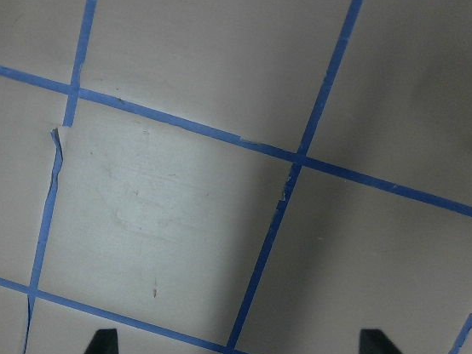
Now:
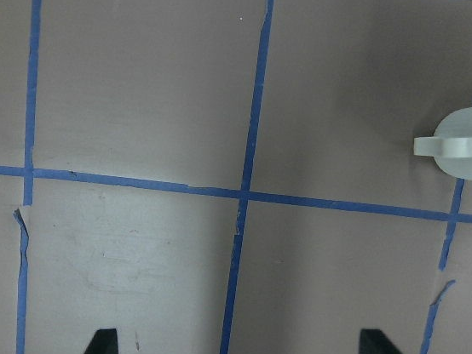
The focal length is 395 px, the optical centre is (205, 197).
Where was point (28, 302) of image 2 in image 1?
[52, 227]
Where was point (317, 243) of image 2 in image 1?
[365, 226]
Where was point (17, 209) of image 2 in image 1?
[55, 129]
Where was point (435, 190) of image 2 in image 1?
out of view
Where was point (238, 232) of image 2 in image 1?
[283, 198]
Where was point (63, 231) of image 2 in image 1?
[100, 161]
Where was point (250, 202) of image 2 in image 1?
[303, 168]
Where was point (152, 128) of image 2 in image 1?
[214, 67]
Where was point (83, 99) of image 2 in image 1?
[146, 20]
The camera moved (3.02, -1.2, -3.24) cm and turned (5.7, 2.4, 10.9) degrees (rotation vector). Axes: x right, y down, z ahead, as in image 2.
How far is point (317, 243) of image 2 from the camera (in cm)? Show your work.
Match in image 1: (365, 226)
Lens distortion: small
With the camera's turn undone = (365, 226) rotated by (-5.7, -2.4, -10.9) degrees = (354, 236)
Disparity in x = 354 - 317 = 37 px
Pixels from centre = 354 - 205 = 149 px
Depth = (focal length * move right - pixels from centre * move ahead) / disparity = (395 * 3.02 - 149 * (-3.24)) / 37 = (1192.9 - (-482.76)) / 37 = 1675.66 / 37 = 45.3 cm
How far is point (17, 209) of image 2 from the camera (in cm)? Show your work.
Match in image 1: (55, 129)
Lens distortion: small
With the camera's turn undone = (55, 129) rotated by (-5.7, -2.4, -10.9) degrees = (31, 199)
Disparity in x = 31 - 17 = 14 px
Pixels from centre = 31 - 205 = -174 px
Depth = (focal length * move right - pixels from centre * move ahead) / disparity = (395 * 3.02 - (-174) * (-3.24)) / 14 = (1192.9 - 563.76) / 14 = 629.14 / 14 = 44.9 cm
